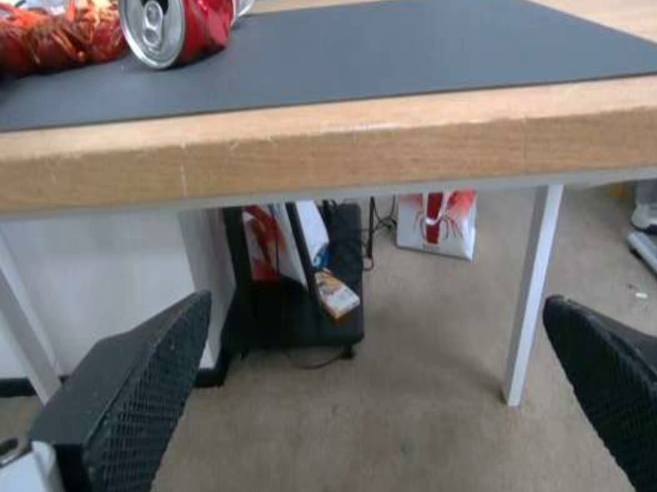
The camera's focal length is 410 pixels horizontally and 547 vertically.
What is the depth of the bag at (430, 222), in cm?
150.0
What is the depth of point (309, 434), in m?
1.02
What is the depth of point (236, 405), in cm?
109.7
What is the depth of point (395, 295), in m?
1.39
